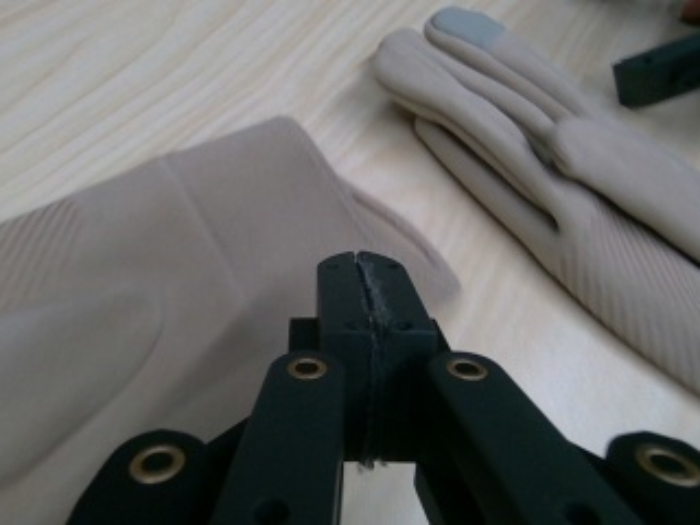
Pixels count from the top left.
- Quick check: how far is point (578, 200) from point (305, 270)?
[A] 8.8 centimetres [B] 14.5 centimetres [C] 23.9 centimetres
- A
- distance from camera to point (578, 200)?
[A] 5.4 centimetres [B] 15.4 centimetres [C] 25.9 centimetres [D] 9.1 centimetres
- B
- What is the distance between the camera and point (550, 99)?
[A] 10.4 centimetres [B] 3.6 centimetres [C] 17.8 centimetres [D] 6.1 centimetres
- C
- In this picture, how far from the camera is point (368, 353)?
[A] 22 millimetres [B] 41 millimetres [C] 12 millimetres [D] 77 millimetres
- D
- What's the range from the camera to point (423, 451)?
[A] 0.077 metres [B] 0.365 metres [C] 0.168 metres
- A
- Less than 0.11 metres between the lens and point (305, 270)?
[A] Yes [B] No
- B
